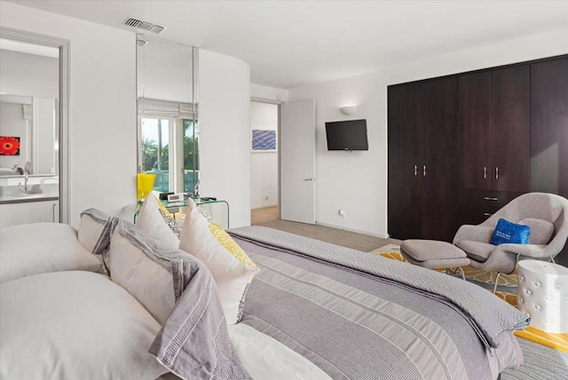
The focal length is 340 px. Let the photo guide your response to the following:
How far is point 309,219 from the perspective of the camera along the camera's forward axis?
6.54 m

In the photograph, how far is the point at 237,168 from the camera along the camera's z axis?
486 centimetres

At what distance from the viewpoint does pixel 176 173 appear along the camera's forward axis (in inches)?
164

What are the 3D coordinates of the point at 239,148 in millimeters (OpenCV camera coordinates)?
(-640, -589, 4875)

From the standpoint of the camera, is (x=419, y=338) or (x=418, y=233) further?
(x=418, y=233)

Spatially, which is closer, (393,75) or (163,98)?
(163,98)

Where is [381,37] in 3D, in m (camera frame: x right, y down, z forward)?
(1.13, -1.77, 3.96)

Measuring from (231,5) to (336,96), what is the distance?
3272mm

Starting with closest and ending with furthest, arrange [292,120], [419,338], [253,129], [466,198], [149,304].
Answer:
1. [149,304]
2. [419,338]
3. [466,198]
4. [292,120]
5. [253,129]

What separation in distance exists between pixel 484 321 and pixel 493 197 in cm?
345

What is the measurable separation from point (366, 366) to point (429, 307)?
1.65ft

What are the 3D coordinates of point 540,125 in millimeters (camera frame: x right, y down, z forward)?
(2909, -731, 3879)

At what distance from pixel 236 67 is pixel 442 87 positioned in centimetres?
285

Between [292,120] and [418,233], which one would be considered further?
[292,120]

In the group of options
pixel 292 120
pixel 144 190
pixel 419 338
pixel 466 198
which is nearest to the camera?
pixel 419 338

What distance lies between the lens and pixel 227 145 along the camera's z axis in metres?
4.70

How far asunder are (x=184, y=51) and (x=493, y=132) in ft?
13.0

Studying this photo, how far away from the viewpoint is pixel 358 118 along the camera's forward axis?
227 inches

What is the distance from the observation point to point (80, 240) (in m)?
1.76

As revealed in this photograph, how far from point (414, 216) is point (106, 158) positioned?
4165 millimetres

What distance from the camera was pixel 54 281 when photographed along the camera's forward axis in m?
1.08

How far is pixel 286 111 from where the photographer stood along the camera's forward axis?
265 inches

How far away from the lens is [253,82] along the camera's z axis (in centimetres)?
613
